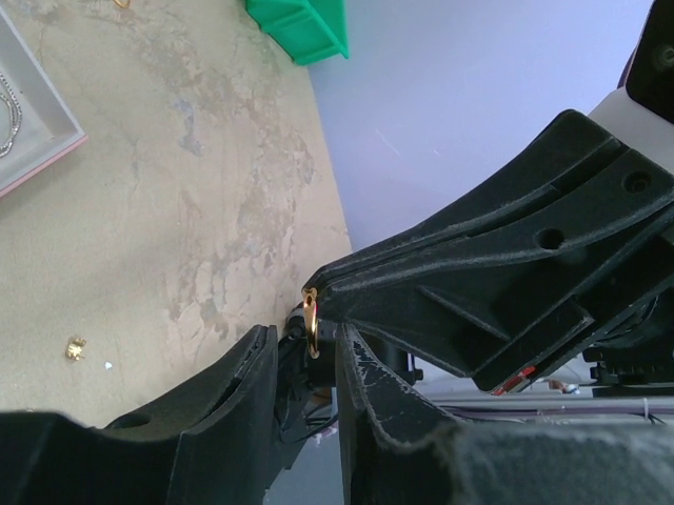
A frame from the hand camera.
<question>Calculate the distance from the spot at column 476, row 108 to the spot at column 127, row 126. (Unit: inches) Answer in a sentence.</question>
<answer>The distance from the spot at column 476, row 108 to the spot at column 127, row 126 is 20.4 inches.</answer>
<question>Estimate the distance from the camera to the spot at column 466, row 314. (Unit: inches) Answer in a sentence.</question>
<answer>In camera coordinates, the spot at column 466, row 314 has a depth of 6.4 inches.</answer>
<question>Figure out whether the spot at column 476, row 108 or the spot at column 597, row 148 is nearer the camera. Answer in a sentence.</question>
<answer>Looking at the spot at column 597, row 148 and the spot at column 476, row 108, what sits nearer the lens is the spot at column 597, row 148.</answer>
